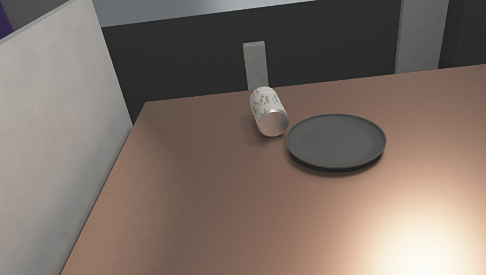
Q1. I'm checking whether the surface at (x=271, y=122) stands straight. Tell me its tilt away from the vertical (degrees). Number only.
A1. 0

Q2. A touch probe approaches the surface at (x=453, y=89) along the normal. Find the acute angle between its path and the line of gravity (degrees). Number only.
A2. 0

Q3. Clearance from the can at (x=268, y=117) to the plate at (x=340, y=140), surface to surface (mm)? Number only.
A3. 7

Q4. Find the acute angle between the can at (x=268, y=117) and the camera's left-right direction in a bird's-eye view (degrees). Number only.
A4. 82

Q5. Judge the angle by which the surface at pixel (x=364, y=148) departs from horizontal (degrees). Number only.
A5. 0

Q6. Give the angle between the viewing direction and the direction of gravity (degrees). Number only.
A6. 58

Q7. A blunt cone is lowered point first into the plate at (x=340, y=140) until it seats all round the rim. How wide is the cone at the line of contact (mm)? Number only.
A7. 183

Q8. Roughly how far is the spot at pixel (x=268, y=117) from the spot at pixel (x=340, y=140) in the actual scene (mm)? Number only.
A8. 149

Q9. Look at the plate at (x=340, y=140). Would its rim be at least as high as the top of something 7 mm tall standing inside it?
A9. yes

